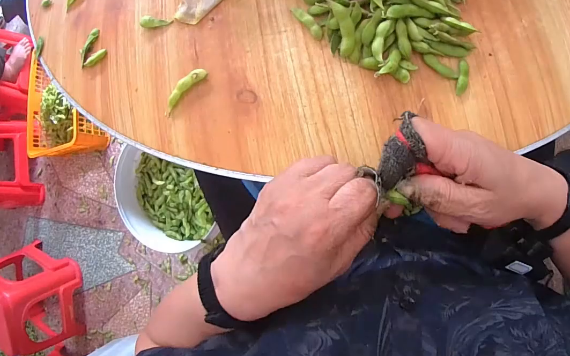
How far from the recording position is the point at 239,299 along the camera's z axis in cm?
22.1

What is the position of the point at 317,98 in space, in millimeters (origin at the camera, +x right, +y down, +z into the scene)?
(28, -71, 289)

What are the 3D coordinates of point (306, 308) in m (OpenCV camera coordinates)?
(0.013, 0.095, 0.227)

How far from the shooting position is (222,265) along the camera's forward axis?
234mm

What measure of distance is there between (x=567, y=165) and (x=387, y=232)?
1.077 m

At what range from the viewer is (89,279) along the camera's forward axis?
1.183m

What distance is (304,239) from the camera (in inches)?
7.64

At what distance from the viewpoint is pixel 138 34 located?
12.34 inches

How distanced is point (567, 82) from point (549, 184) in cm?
17.8

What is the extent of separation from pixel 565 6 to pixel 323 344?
17.40 inches

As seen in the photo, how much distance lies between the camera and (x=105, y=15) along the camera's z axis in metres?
0.320

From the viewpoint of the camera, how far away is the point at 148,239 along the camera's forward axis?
0.785m

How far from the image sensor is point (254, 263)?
214 millimetres

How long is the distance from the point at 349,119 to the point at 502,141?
15.2 cm

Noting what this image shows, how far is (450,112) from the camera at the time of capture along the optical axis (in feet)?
0.889

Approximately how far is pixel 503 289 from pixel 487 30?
0.822 feet

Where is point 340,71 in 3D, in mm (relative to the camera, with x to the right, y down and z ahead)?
(48, -96, 285)

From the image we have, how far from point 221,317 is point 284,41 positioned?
9.57 inches
